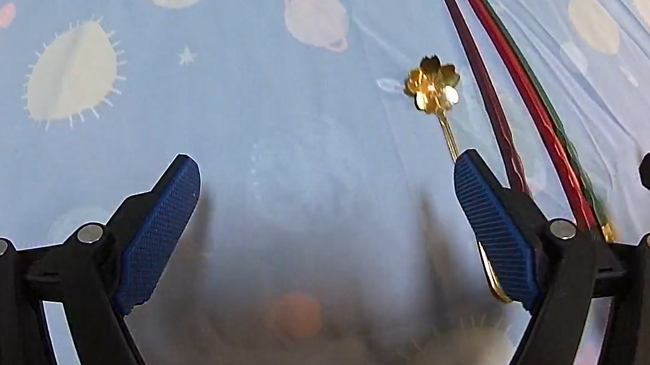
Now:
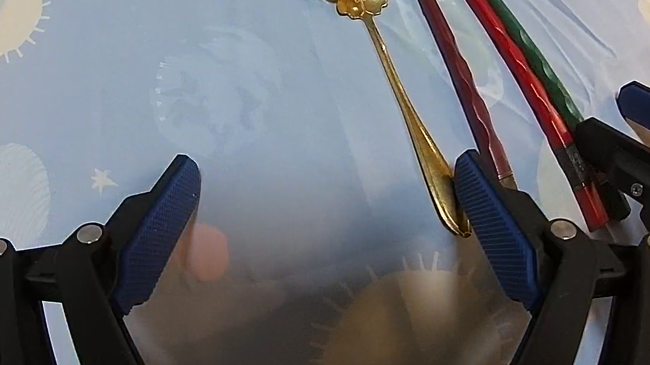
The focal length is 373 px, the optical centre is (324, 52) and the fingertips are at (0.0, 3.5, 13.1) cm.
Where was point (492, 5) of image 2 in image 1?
[541, 100]
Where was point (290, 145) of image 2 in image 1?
[373, 226]
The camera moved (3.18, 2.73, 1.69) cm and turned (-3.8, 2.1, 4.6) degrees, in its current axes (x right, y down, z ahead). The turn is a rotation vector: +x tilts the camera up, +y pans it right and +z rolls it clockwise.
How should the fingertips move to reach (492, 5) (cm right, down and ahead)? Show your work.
Match in image 1: (541, 100)
Lens distortion: too large to triangulate
Depth ≈ 16.2 cm
Right of the camera ≈ 7.9 cm
Down from the camera ≈ -2.2 cm
From the fingertips = (right, down, depth) - fingertips = (7.9, -2.2, 16.2) - (0.0, 3.5, 13.1) = (7.9, -5.7, 3.1) cm
If I closed now, would that point be between the fingertips? no
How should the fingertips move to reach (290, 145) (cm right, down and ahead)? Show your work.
Match in image 1: (373, 226)
Lens distortion: too large to triangulate
Depth ≈ 12.4 cm
Right of the camera = (x - centre x) · depth / focal length = (290 - 324) · 12.4 / 373 = -1.1 cm
Down from the camera = (y - centre y) · depth / focal length = (145 - 52) · 12.4 / 373 = 3.1 cm
From the fingertips = (right, down, depth) - fingertips = (-1.1, 3.1, 12.4) - (0.0, 3.5, 13.1) = (-1.1, -0.4, -0.7) cm
If I closed now, would that point be between the fingertips? yes
